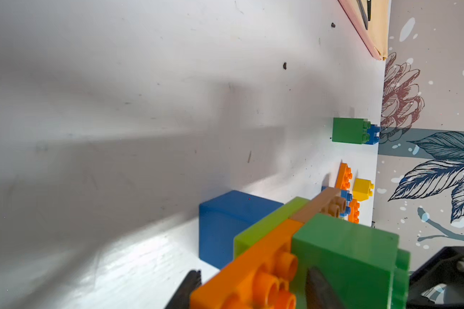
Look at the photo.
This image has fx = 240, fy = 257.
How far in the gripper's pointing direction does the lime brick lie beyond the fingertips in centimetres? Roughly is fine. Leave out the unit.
2
